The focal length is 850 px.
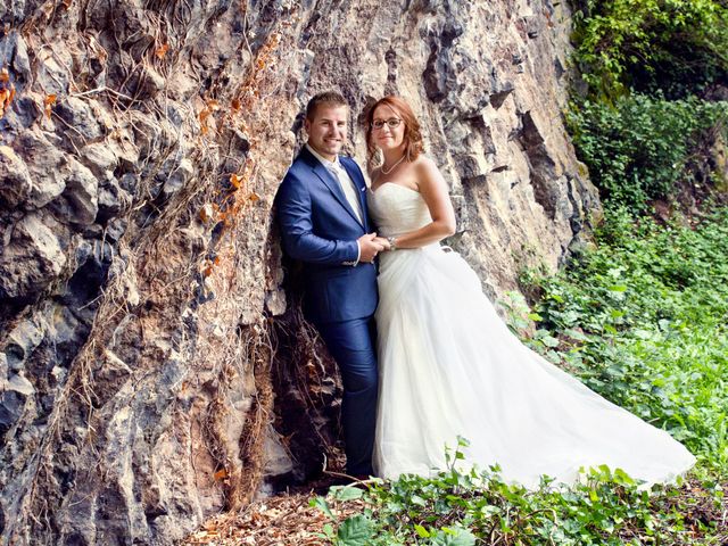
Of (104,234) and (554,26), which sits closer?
(104,234)

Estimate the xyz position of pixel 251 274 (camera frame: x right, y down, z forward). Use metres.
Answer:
(-0.67, 0.01, 5.09)

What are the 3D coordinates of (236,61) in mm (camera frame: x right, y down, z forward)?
(-693, -1142, 4602)

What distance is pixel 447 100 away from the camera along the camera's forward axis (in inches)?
308

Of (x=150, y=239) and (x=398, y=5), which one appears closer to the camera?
(x=150, y=239)

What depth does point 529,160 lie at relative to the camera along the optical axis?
1024cm

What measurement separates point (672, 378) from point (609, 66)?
7076 millimetres

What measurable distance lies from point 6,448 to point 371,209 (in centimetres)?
301

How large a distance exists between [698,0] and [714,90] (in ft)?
5.48

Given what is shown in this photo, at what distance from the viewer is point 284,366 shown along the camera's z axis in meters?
5.69

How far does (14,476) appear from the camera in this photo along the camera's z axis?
328cm

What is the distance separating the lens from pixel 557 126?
1127cm

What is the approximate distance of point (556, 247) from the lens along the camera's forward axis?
1000cm

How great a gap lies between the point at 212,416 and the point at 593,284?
19.4ft

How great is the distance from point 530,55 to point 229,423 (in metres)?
7.30

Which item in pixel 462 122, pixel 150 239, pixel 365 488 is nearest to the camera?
pixel 150 239

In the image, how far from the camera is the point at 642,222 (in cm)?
1161

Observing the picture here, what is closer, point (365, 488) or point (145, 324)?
point (145, 324)

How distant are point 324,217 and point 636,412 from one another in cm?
276

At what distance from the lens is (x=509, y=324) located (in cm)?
732

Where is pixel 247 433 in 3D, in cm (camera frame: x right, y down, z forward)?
(-73, 101, 531)

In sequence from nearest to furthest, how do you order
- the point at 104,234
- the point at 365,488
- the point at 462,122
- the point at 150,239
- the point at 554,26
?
the point at 104,234
the point at 150,239
the point at 365,488
the point at 462,122
the point at 554,26

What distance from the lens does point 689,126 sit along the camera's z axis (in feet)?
40.9
